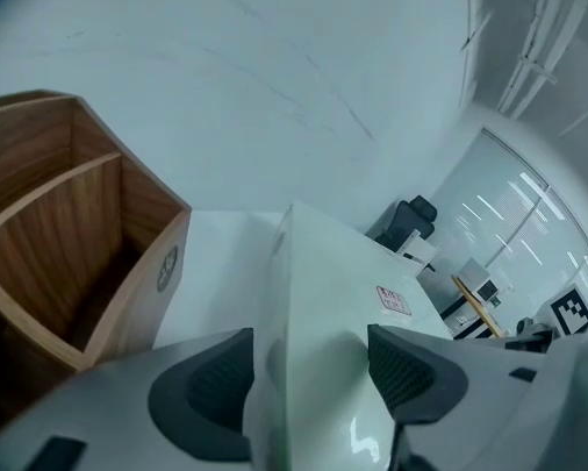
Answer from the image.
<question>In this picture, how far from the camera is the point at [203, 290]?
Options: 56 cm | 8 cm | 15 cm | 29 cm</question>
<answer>15 cm</answer>
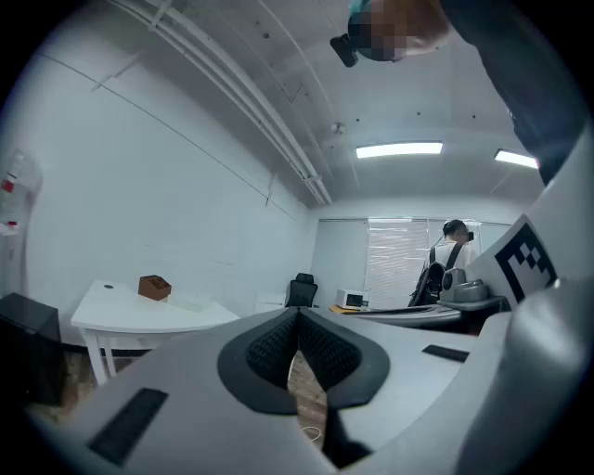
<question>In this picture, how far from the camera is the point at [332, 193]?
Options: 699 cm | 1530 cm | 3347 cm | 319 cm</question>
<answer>319 cm</answer>
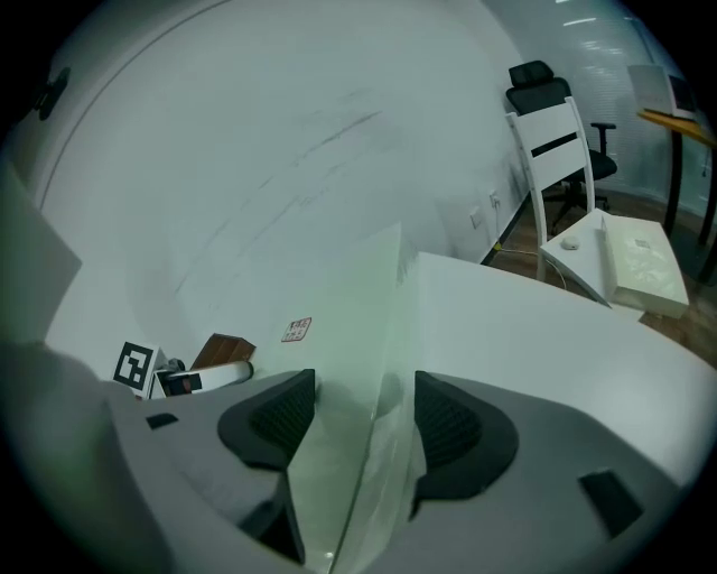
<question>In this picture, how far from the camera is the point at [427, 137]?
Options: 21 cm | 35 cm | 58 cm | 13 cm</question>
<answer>58 cm</answer>
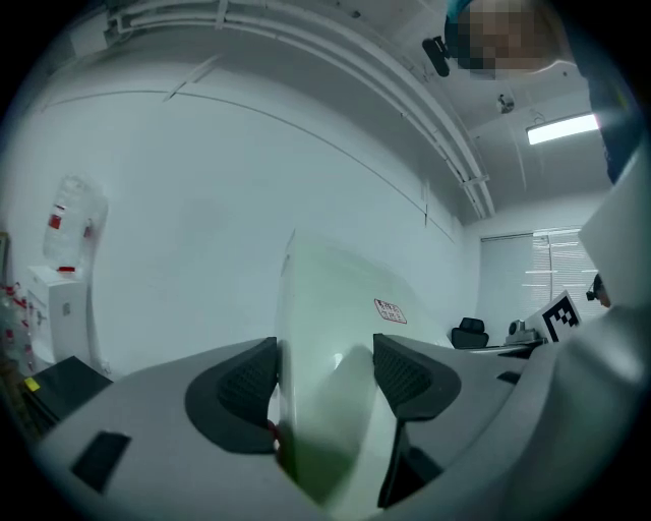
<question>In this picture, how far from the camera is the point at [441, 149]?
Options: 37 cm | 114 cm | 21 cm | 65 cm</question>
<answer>114 cm</answer>
